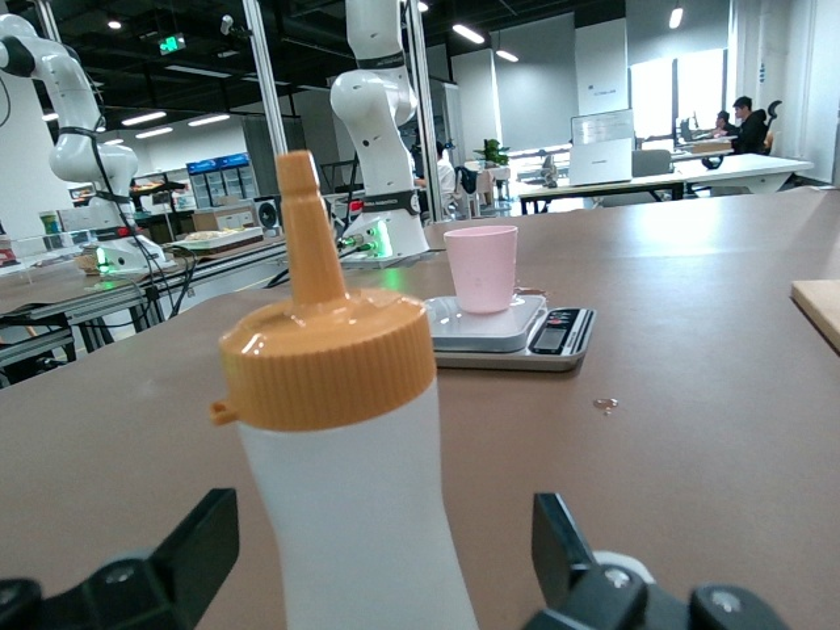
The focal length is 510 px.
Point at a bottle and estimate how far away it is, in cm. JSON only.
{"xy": [331, 374], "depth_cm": 10.4}
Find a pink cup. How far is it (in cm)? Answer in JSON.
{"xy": [482, 252], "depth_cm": 49.8}
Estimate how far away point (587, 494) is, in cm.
29.2
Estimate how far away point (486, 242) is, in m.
0.494
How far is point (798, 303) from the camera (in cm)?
54.2
